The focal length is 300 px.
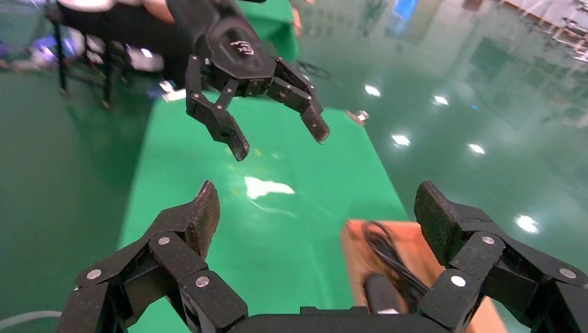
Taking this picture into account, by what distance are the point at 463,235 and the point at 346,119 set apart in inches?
33.75

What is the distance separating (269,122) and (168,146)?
0.897ft

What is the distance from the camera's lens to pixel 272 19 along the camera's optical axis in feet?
5.256

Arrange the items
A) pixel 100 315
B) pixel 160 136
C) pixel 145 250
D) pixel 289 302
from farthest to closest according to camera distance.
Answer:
pixel 160 136, pixel 289 302, pixel 145 250, pixel 100 315

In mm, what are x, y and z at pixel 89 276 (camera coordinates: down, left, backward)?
(31, 58, -85)

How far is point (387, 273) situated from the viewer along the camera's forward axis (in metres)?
0.574

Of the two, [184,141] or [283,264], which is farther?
[184,141]

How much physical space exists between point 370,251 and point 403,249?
0.079 m

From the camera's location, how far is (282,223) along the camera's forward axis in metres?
0.604

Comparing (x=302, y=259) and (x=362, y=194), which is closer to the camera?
(x=302, y=259)

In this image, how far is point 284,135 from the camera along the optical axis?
0.806 metres

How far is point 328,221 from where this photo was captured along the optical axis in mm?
634

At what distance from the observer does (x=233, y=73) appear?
287 mm

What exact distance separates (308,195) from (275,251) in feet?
0.539

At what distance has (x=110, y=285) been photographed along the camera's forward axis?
0.084m

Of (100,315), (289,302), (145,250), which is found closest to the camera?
(100,315)

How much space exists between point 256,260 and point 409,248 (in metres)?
0.325

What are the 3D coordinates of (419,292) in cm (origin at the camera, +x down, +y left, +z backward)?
(23.5, -23.5, -55.7)

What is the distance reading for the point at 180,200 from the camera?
58.5 cm

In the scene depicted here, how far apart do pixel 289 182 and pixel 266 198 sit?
2.89 inches

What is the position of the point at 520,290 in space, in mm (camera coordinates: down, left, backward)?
(38, -69, -91)

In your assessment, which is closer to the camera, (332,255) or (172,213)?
(172,213)

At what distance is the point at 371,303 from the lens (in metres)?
0.509
